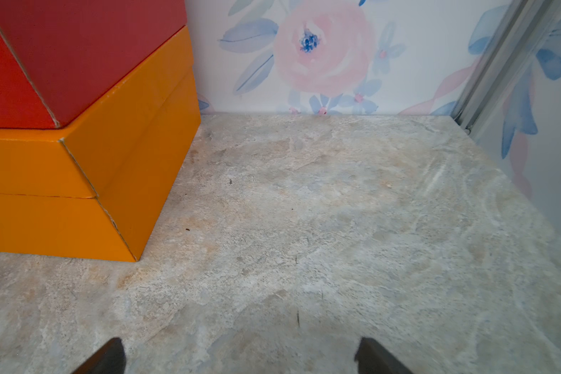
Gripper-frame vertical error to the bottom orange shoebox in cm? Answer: Up 3.0 centimetres.
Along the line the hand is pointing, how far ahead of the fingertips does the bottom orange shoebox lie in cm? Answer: Around 8.2 centimetres.
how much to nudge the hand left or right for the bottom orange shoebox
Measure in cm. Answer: Left 12.5 centimetres.
